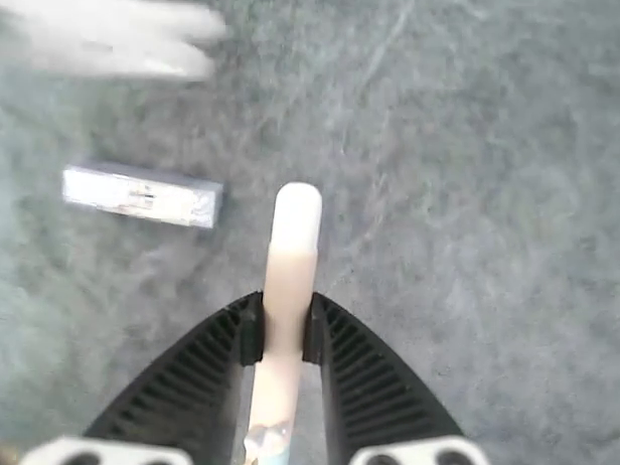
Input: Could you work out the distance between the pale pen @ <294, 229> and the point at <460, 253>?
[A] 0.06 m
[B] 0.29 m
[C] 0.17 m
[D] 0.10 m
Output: D
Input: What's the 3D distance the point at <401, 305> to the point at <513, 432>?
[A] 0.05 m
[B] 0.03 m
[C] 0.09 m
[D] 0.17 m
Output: C
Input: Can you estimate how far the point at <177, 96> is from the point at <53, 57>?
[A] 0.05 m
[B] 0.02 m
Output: A
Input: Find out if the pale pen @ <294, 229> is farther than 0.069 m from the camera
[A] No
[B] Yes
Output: B
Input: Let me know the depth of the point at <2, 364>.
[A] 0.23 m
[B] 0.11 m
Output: A
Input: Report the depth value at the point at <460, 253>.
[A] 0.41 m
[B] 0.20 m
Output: B
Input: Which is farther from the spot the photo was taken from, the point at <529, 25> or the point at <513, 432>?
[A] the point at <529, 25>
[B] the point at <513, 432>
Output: B
